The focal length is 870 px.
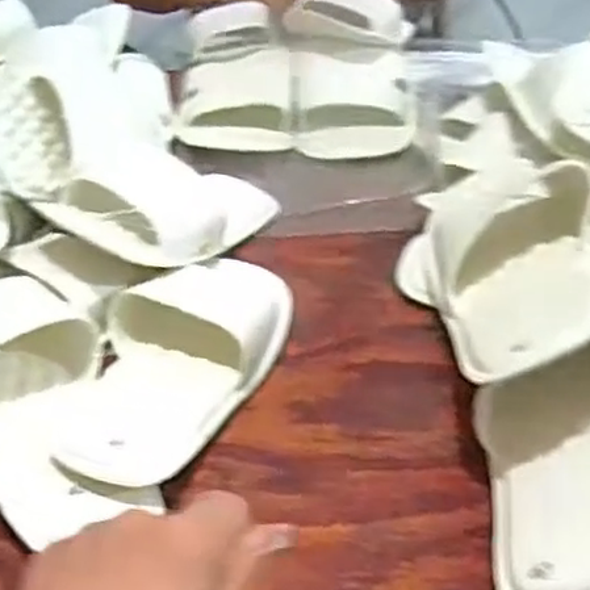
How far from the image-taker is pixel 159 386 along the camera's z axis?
0.528 m

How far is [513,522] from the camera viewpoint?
17.48 inches

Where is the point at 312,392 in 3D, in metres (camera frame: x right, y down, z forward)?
(0.011, 0.061, 0.551)

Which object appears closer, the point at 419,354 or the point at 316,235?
the point at 419,354

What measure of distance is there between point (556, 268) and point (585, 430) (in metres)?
0.109

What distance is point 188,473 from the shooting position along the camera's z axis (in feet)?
1.612

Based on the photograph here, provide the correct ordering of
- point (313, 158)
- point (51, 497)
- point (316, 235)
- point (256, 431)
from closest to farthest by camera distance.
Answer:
point (51, 497) < point (256, 431) < point (316, 235) < point (313, 158)

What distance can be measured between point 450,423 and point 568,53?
33.2 cm

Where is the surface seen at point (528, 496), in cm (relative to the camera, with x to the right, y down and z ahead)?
(11.9, 10.3, 45.6)

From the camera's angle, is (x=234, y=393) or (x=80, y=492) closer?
(x=80, y=492)

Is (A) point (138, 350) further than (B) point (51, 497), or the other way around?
(A) point (138, 350)

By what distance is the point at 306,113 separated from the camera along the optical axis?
0.841 metres

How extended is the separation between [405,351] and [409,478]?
0.358 feet

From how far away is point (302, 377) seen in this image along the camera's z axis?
561 mm

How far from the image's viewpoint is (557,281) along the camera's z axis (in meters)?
0.520

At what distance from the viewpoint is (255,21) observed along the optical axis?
3.132 feet

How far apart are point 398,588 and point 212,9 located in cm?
73.2

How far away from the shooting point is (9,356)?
0.526m

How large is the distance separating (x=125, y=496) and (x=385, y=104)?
513 millimetres

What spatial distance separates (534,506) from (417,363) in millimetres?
144

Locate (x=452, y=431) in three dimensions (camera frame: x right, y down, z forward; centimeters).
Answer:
(9.3, 8.0, 52.0)

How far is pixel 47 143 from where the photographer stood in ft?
2.089

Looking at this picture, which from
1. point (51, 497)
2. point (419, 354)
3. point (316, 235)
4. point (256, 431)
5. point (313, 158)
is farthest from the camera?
point (313, 158)
